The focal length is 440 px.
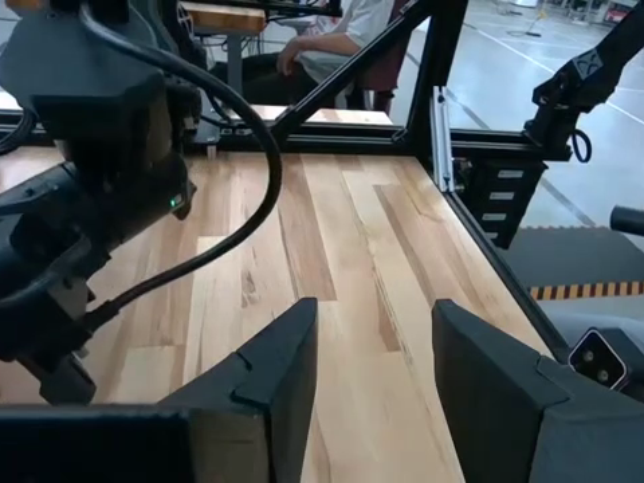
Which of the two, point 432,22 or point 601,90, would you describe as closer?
point 432,22

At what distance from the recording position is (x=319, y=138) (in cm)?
67.1

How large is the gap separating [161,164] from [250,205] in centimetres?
29.4

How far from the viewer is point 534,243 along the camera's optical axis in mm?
2109

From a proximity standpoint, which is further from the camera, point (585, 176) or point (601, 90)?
point (585, 176)

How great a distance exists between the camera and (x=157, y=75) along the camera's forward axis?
7.75 inches

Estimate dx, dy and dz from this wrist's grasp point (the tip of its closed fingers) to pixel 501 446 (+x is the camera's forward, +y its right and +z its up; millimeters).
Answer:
(-40, 14, -13)

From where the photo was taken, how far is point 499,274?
0.472 m

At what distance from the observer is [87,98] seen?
18.6cm

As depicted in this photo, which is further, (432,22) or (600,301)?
(600,301)

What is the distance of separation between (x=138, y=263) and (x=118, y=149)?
23.5 cm

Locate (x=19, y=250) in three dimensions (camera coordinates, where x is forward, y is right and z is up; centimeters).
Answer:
(20.7, -14.0, -0.4)

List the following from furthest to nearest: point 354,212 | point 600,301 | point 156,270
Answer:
1. point 600,301
2. point 354,212
3. point 156,270

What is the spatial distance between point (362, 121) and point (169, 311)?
1.654 feet

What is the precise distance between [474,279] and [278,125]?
1.187 feet

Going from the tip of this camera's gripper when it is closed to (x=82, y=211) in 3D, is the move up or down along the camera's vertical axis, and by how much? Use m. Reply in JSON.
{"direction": "up", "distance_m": 0.036}

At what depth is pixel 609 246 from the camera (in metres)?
2.150

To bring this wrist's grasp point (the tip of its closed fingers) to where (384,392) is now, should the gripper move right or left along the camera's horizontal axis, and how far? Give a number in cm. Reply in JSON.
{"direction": "right", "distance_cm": 3.4}

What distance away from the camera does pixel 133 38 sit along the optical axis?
20.1cm

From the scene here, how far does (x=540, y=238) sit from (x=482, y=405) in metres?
2.336

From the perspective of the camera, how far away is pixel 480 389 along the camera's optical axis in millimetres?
75

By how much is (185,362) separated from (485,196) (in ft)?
1.934

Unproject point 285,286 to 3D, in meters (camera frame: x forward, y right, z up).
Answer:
(0.425, -0.035, -0.044)

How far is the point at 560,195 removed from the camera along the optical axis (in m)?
2.588

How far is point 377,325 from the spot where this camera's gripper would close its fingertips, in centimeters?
29.5

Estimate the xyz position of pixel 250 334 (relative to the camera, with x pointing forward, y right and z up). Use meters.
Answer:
(0.373, -0.061, -0.079)

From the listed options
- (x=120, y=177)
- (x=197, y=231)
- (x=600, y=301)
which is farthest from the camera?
(x=600, y=301)
